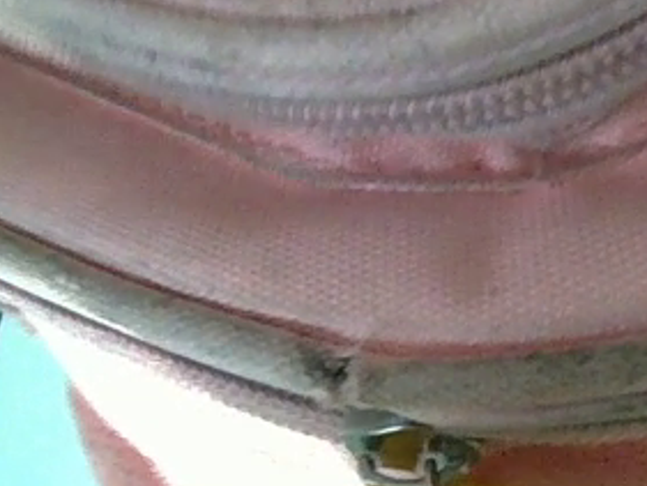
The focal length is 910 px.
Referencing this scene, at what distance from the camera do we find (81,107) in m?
0.126

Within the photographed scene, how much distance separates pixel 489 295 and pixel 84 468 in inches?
10.11

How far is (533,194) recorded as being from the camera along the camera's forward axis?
104 mm

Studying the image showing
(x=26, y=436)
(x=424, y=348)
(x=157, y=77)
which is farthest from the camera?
(x=26, y=436)

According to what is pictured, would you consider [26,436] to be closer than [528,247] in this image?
No

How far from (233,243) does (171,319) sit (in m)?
0.011

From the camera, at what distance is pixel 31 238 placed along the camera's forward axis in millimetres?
116

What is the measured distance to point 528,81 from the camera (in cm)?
10.0

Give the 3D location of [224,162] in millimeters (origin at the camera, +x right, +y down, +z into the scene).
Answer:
(-12, -10, 118)

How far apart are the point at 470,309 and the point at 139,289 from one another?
39 mm

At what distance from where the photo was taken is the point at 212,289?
0.345 ft

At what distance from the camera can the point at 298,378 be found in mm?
98

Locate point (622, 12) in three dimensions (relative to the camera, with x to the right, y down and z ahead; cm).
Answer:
(3.3, -2.5, 9.6)

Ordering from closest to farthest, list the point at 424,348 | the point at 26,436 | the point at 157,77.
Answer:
the point at 424,348
the point at 157,77
the point at 26,436

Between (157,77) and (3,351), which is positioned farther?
(3,351)

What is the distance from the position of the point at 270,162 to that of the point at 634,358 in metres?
0.051

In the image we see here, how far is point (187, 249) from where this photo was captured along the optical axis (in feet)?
0.357

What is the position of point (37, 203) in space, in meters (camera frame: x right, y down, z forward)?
(-0.035, -0.005, 0.118)

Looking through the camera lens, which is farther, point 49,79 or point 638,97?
point 49,79

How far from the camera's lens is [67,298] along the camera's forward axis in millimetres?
113

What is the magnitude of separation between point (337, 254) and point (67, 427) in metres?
0.251

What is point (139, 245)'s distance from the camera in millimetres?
111
